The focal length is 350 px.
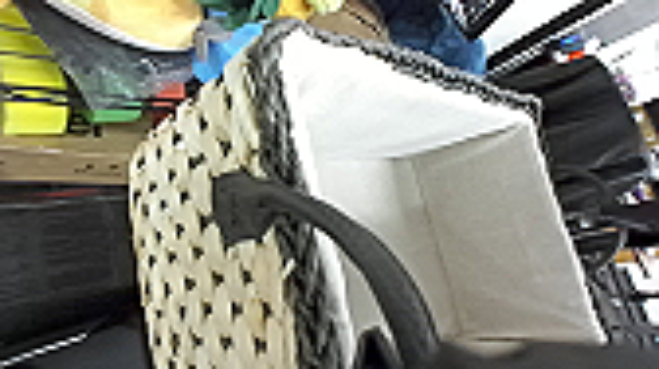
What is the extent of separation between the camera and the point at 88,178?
2.136 ft

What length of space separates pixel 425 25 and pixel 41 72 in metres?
0.565

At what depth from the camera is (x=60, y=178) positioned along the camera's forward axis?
24.91 inches

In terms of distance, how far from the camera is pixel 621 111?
41.19 inches

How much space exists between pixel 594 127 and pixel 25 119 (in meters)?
1.376

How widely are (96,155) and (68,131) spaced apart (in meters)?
0.051

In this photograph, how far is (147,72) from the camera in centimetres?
40.7

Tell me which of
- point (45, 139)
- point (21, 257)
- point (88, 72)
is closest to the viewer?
point (88, 72)

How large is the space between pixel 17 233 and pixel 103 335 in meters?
0.369

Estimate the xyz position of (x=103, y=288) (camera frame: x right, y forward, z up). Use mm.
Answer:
(-512, 811, -219)

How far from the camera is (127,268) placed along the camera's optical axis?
857mm

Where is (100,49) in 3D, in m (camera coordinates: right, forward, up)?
(-0.243, 0.378, 0.157)

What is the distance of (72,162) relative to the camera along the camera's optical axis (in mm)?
583

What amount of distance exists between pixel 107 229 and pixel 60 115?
44.0 centimetres

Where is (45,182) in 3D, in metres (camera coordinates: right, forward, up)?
(-0.514, 0.642, 0.022)

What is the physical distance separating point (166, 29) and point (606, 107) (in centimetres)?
124.2

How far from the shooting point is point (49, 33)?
0.356 m

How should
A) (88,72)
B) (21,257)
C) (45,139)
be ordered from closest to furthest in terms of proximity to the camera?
(88,72)
(45,139)
(21,257)

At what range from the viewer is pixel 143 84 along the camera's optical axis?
0.405m

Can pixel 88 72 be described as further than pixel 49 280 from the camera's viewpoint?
No

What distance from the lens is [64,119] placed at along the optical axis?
1.653ft

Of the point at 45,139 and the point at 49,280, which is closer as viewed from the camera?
the point at 45,139
